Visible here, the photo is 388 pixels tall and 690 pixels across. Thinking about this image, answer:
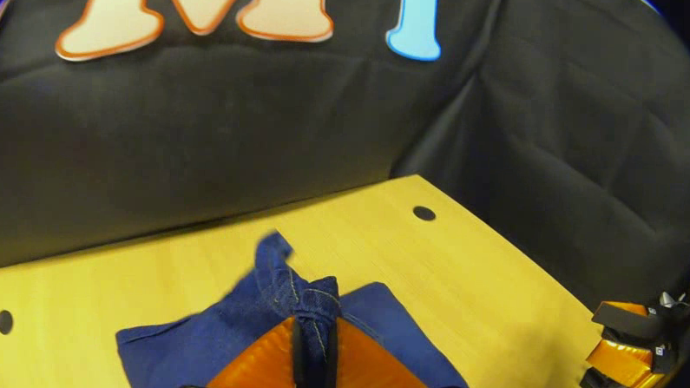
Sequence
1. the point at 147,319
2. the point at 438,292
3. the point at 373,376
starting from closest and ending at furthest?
1. the point at 373,376
2. the point at 147,319
3. the point at 438,292

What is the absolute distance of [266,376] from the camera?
3.08 inches

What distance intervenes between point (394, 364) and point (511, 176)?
89.4 cm

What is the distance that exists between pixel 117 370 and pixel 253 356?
0.899 ft

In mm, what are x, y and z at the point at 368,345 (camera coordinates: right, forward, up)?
(12, 109, -78)

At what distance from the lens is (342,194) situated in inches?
23.91

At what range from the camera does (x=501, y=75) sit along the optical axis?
2.166ft

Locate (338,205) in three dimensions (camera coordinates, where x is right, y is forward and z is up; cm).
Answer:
(-1.4, 56.9, -2.6)

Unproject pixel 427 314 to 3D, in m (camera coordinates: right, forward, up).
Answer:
(0.126, 0.363, -0.199)

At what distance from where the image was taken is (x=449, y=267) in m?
0.465

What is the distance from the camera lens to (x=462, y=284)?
43.1 cm

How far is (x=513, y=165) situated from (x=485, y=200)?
167 millimetres

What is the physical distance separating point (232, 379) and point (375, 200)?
553 mm

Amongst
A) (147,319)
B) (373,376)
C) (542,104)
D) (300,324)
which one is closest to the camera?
(373,376)

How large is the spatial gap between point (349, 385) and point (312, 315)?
0.066m

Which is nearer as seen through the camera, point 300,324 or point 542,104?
point 300,324

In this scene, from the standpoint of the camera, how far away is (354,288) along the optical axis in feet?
1.265

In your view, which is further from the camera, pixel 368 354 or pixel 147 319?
pixel 147 319

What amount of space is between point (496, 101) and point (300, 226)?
2.273ft

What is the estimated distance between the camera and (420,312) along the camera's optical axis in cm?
36.6

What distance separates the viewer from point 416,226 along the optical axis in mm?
558

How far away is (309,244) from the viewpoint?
1.485 feet

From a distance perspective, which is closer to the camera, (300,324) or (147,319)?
(300,324)
